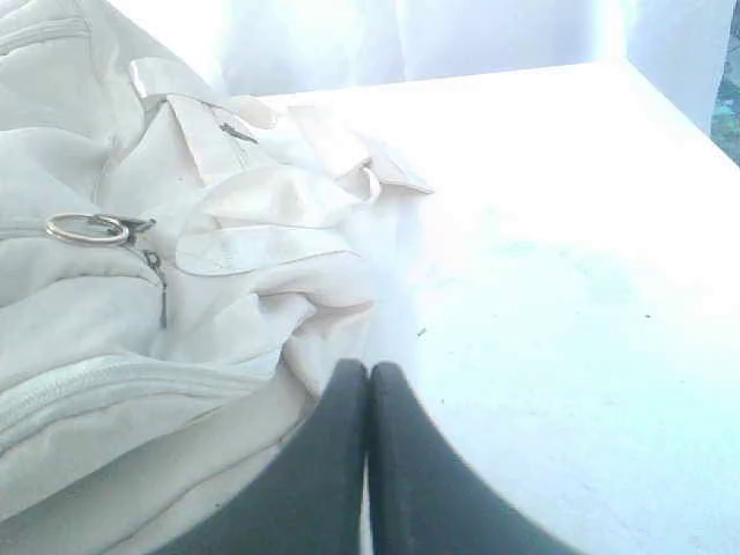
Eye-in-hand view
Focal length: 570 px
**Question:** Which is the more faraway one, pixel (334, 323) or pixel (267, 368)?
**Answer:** Pixel (334, 323), it's more distant.

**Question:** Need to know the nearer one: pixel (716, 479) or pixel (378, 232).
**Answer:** Going with pixel (716, 479).

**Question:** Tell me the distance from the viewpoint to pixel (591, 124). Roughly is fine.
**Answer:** 56 centimeters or so.

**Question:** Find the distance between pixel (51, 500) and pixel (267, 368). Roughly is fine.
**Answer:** 11 centimeters

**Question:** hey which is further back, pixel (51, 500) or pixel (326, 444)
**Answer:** Pixel (51, 500), by depth.

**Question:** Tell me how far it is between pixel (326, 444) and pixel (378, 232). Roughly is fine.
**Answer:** It comes to 37 centimeters.

